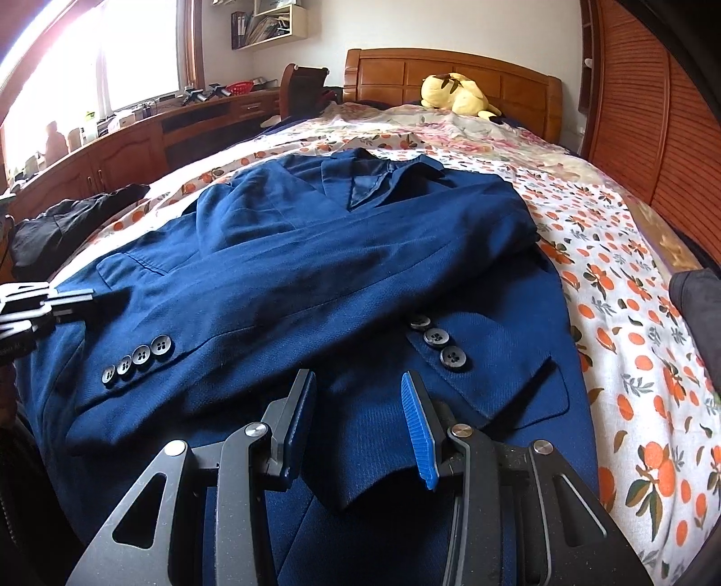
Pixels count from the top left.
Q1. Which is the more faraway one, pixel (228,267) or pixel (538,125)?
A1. pixel (538,125)

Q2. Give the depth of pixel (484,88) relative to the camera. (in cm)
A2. 117.4 cm

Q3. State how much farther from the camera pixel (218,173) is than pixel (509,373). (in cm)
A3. 32.8 cm

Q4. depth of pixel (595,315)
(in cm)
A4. 18.5 cm

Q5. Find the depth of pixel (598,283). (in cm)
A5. 22.3 cm

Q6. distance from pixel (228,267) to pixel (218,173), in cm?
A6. 42.1 cm

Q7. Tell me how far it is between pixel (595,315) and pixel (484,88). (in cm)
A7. 174.5 cm

